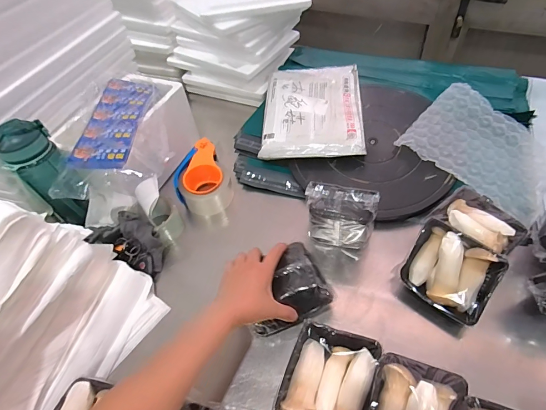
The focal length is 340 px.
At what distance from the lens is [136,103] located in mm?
719

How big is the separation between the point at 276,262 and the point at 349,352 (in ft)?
0.570

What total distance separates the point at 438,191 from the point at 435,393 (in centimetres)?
39.4

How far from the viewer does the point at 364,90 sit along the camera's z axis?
0.857 m

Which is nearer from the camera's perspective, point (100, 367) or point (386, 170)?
point (100, 367)

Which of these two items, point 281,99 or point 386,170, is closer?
point 386,170

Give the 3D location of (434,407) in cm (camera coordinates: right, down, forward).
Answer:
(20.8, 26.0, 42.1)

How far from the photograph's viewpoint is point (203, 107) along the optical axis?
1067mm

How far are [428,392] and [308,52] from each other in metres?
0.926

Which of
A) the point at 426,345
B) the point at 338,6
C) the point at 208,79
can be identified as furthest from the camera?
the point at 338,6

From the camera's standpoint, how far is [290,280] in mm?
542

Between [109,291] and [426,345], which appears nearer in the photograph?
[426,345]

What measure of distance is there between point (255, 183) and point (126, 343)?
388 mm

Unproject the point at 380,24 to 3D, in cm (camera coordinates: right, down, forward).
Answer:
(37.3, -62.1, 112.9)

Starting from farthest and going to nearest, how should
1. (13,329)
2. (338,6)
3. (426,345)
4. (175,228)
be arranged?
(338,6) > (175,228) > (426,345) > (13,329)

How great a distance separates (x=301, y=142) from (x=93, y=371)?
1.788 feet

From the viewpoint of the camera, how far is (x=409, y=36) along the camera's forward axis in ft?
3.646

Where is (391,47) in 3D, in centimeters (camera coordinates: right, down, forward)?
(42.5, -56.1, 116.0)

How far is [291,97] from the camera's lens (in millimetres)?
835

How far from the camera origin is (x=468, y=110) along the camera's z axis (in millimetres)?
747

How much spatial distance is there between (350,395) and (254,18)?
0.798m

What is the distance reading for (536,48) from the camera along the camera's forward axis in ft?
3.250

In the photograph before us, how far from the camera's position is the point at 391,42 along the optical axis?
115.0 cm
